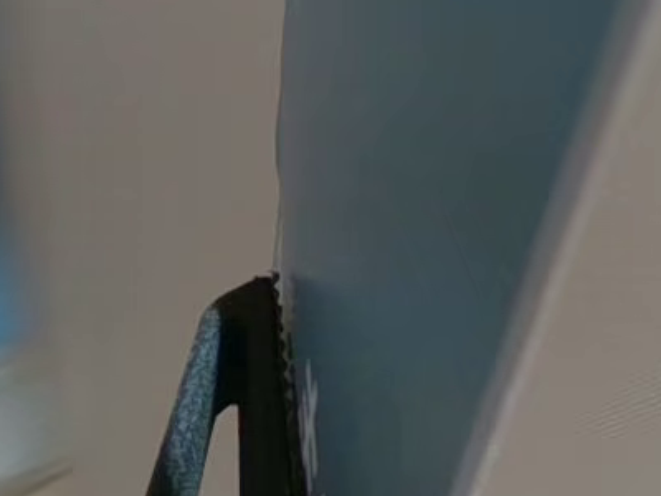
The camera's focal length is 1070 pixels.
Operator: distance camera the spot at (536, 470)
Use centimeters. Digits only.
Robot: 32.7
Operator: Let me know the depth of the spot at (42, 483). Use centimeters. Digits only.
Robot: 119.7
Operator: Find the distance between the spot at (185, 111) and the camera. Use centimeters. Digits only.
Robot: 54.6
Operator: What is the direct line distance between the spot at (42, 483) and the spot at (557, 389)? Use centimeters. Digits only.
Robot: 99.7
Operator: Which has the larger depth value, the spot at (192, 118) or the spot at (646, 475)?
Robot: spot at (192, 118)
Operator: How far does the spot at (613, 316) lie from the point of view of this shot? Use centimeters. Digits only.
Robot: 28.7
